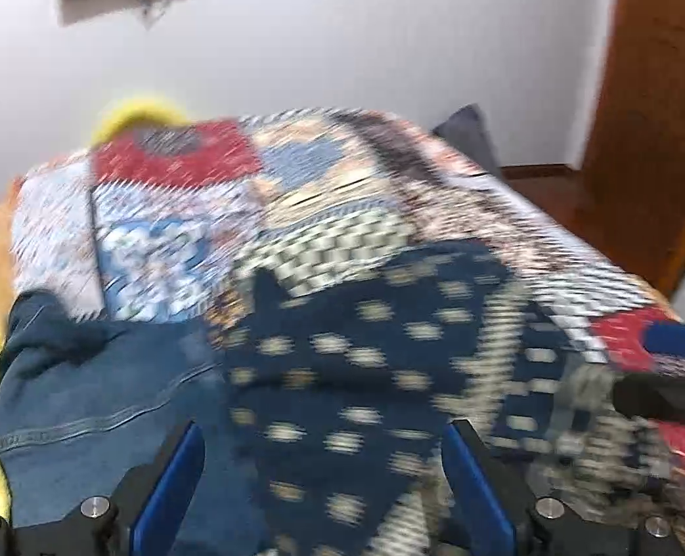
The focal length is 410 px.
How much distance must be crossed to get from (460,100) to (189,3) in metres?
1.087

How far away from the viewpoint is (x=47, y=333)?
0.284 m

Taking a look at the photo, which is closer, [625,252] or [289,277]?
[289,277]

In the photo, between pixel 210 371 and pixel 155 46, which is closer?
pixel 210 371

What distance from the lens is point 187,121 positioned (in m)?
1.152

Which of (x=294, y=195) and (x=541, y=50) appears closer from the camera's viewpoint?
(x=294, y=195)

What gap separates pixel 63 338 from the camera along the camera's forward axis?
0.294 m

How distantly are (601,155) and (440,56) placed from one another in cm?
105.2

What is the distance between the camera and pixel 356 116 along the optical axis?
0.667 meters

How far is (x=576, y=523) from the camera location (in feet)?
0.201

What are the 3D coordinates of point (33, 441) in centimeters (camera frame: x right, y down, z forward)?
(-24.3, 12.2, 22.8)

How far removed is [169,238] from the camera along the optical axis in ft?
1.384

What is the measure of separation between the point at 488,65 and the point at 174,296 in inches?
62.55

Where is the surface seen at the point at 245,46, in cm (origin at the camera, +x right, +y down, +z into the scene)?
(-28.8, -73.0, 108.3)

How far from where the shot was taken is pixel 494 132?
5.485 ft

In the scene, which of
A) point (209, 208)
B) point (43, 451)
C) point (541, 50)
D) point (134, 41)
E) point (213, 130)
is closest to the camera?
point (43, 451)

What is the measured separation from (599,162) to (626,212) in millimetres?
309

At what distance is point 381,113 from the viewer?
0.743 metres

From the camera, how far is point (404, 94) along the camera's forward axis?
4.607ft

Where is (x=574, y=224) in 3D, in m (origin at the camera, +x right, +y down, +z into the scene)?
(1.040, -0.263, 1.591)

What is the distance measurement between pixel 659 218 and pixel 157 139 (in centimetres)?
196.0

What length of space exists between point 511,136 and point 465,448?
1.944m

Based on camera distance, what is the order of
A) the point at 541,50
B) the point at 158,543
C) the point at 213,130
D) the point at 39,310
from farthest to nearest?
1. the point at 541,50
2. the point at 213,130
3. the point at 39,310
4. the point at 158,543
